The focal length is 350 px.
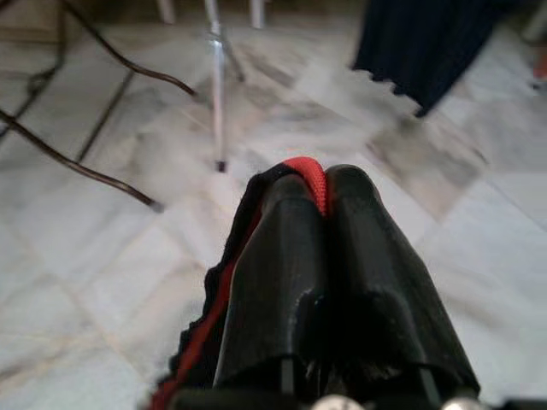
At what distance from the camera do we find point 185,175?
1.001m

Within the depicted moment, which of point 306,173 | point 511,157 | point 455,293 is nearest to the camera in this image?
point 306,173

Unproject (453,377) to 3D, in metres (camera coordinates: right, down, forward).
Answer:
(0.033, 0.033, 0.064)

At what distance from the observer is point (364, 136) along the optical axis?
1.084 meters

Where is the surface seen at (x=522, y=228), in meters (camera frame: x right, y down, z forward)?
(0.643, 0.073, 0.895)

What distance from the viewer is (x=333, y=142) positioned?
1.071m

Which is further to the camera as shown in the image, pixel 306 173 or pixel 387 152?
pixel 387 152

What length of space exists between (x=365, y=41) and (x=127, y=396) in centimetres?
105.3

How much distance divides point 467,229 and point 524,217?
0.163 meters

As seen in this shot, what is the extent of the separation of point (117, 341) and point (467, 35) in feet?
3.424

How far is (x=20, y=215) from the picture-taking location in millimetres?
927

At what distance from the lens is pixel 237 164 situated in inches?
40.36

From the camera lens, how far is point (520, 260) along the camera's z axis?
852 millimetres

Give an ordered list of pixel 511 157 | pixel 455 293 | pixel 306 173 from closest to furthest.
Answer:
1. pixel 306 173
2. pixel 455 293
3. pixel 511 157

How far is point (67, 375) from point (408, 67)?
1.086 m

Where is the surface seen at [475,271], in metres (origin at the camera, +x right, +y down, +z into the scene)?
(0.488, 0.172, 0.838)

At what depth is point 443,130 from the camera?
1097 millimetres

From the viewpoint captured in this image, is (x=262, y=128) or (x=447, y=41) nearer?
(x=447, y=41)

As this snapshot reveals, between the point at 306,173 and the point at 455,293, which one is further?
the point at 455,293

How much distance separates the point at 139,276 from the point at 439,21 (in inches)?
36.60

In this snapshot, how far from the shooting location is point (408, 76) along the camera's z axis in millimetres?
943

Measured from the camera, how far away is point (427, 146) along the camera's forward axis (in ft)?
3.463

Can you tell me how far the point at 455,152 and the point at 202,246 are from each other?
31.04 inches
